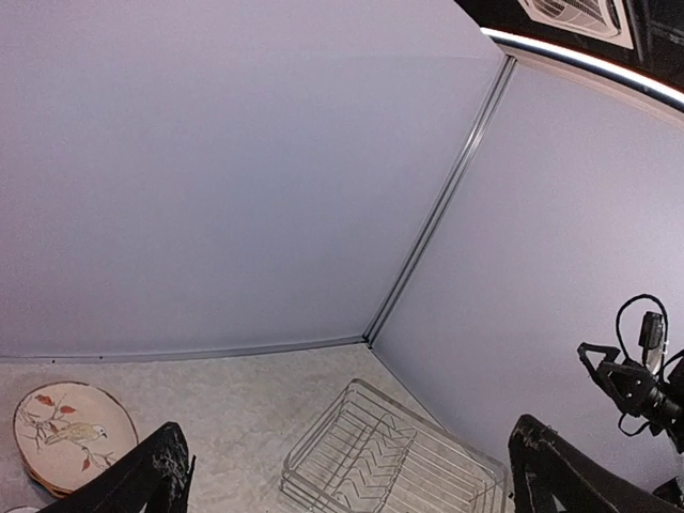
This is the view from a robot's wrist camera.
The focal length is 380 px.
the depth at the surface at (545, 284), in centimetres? 81.1 centimetres
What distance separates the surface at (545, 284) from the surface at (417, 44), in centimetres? 61.9 centimetres
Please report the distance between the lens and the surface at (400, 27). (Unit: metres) 0.656 metres
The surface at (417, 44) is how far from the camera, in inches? 27.6 inches
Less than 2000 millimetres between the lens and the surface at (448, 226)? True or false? true
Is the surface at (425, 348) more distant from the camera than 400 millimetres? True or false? true
